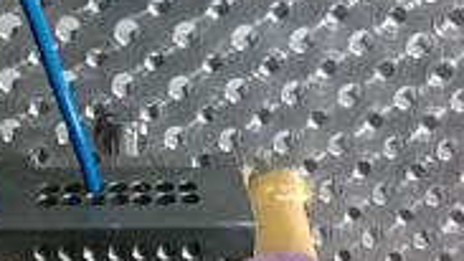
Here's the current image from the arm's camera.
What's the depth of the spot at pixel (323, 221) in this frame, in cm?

about 30.5 centimeters

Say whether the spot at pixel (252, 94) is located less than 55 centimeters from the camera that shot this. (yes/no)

yes

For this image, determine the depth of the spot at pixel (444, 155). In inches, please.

about 11.7 inches

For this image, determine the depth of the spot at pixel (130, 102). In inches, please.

about 10.5 inches

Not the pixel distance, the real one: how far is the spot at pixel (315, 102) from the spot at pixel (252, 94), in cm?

about 2.3 centimeters

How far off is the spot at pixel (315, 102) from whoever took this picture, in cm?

about 27.8 centimeters

